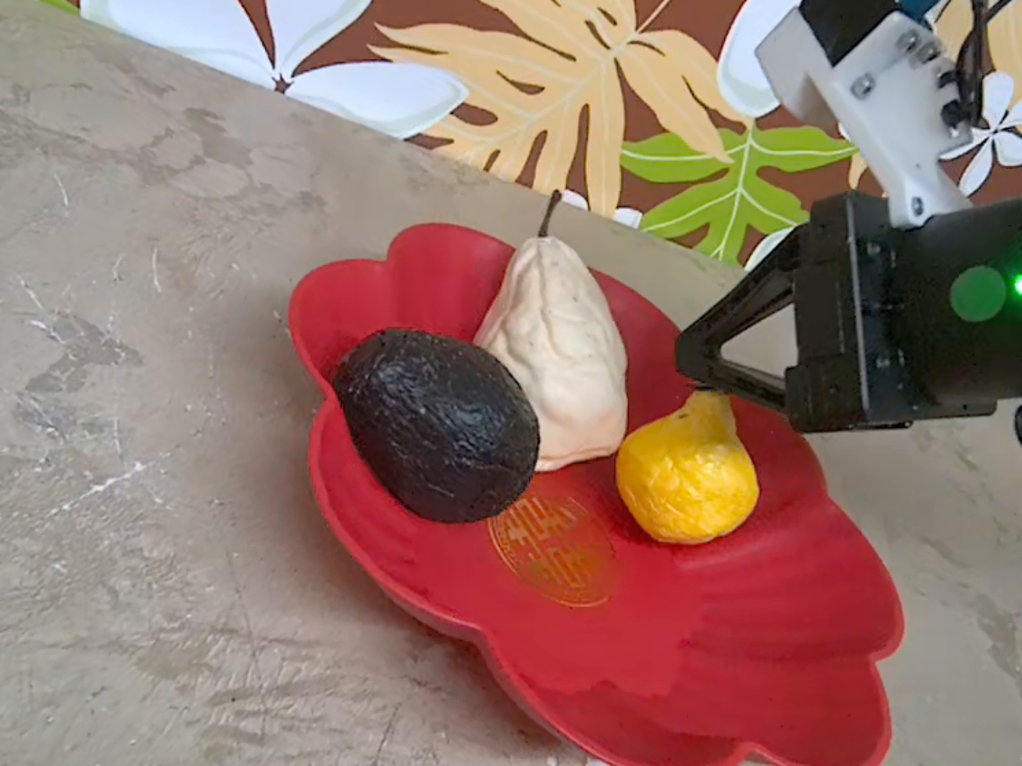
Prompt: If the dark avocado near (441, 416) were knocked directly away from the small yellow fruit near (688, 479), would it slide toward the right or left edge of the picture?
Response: Left.

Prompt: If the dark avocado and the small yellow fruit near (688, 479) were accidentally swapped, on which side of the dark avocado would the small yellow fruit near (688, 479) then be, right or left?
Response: Left.

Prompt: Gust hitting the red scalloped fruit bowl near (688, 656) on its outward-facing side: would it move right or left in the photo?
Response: Left.

